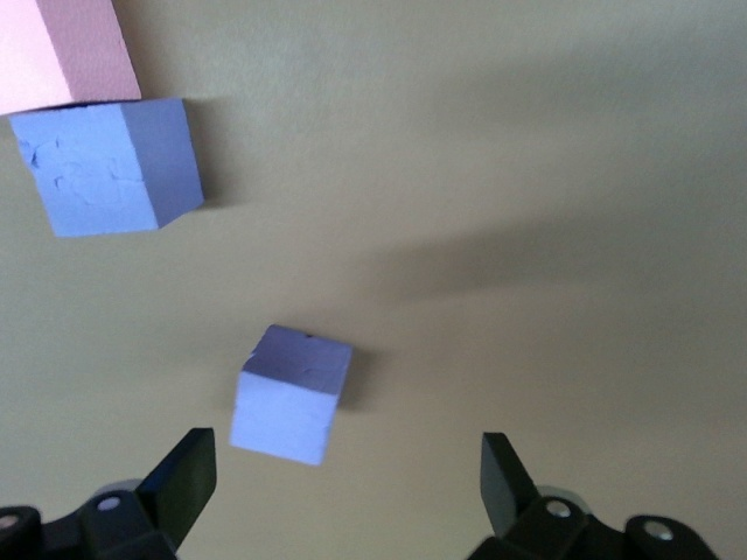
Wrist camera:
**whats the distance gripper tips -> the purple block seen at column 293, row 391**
Around 4.4in.

